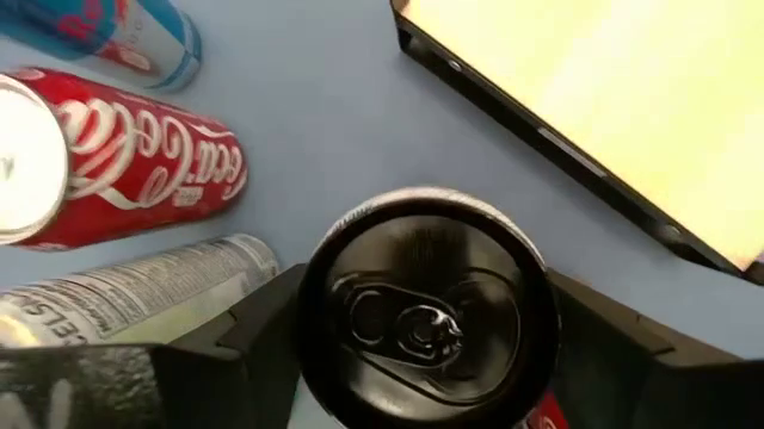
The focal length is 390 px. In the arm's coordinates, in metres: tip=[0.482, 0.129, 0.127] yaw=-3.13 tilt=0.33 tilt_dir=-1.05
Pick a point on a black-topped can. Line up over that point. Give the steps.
Black-topped can: pixel (427, 327)
Going straight down, the gripper lands at: (424, 282)
Error right in the picture ≈ 0.003 m
Error up in the picture ≈ -0.002 m
Picture right, in the arm's axes = (cos(yaw), sin(yaw)) = (cos(-3.13), sin(-3.13)) = (-1.000, -0.012)
Picture up, in the arm's axes = (-sin(yaw), cos(yaw)) = (0.012, -1.000)
Move = error right × picture right + error up × picture up = 0.003 × (-1.000, -0.012) + (-0.002) × (0.012, -1.000) = (-0.003, 0.002) m
Target = tip + move = (0.482, 0.129) + (-0.003, 0.002) = (0.479, 0.131) m
Length of the move = √((-0.003)² + 0.002²) = 0.004 m
Already lined up (within 0.02 m)? 0.004 < 0.02, so yes
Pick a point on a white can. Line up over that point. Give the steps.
White can: pixel (145, 299)
Going straight down, the gripper lands at: (424, 282)
Error right in the picture ≈ -0.097 m
Error up in the picture ≈ -0.013 m
Picture right, in the arm's axes = (cos(yaw), sin(yaw)) = (cos(-3.13), sin(-3.13)) = (-1.000, -0.012)
Picture up, in the arm's axes = (-sin(yaw), cos(yaw)) = (0.012, -1.000)
Move = error right × picture right + error up × picture up = -0.097 × (-1.000, -0.012) + (-0.013) × (0.012, -1.000) = (0.097, 0.014) m
Target = tip + move = (0.482, 0.129) + (0.097, 0.014) = (0.579, 0.143) m
Length of the move = √(0.097² + 0.014²) = 0.098 m
Already lined up (within 0.02 m)? 0.098 ≥ 0.02, so no
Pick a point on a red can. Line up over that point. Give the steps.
Red can: pixel (123, 166)
Going straight down, the gripper lands at: (424, 282)
Error right in the picture ≈ -0.110 m
Error up in the picture ≈ 0.033 m
Picture right, in the arm's axes = (cos(yaw), sin(yaw)) = (cos(-3.13), sin(-3.13)) = (-1.000, -0.012)
Picture up, in the arm's axes = (-sin(yaw), cos(yaw)) = (0.012, -1.000)
Move = error right × picture right + error up × picture up = -0.110 × (-1.000, -0.012) + 0.033 × (0.012, -1.000) = (0.110, -0.032) m
Target = tip + move = (0.482, 0.129) + (0.110, -0.032) = (0.592, 0.097) m
Length of the move = √(0.110² + (-0.032)²) = 0.115 m
Already lined up (within 0.02 m)? 0.115 ≥ 0.02, so no
